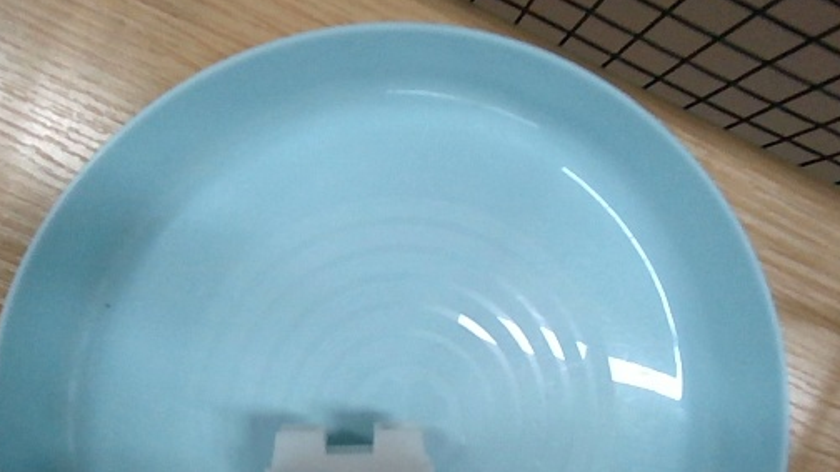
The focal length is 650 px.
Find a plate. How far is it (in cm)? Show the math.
Location: (405, 297)
Endpoints: (6, 299), (784, 356)
Apparent size = sqrt((784 - 6)^2 + (356 - 299)^2) = 780 px
True size: about 18.1 cm
Distance from the camera = focal length * true size / apparent size = 650 * 18.1 / 780 = 15.1 cm
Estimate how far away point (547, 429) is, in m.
0.17
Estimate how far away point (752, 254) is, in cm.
15.7
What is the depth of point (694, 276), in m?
0.16
